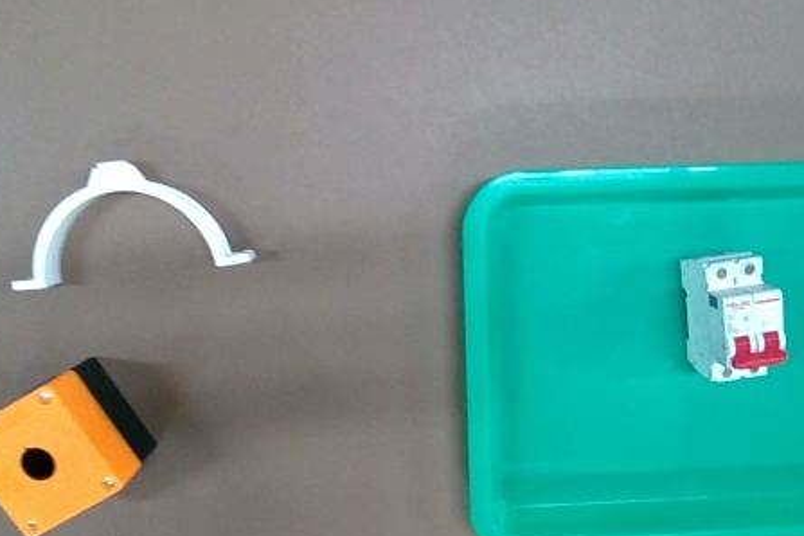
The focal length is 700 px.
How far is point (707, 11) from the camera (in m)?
0.426
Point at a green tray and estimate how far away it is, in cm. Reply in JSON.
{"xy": [607, 450], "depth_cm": 49.3}
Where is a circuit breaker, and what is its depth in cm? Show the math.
Pixel: (734, 315)
Edge pixels: (688, 320), (783, 312)
Apparent span = sqrt((783 - 688)**2 + (320 - 312)**2) = 95 px
Real span ~ 6.0 cm
Distance = focal length * real span / apparent span = 700 * 6.0 / 95 = 44.2 cm
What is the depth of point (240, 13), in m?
0.419
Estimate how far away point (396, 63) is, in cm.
42.9
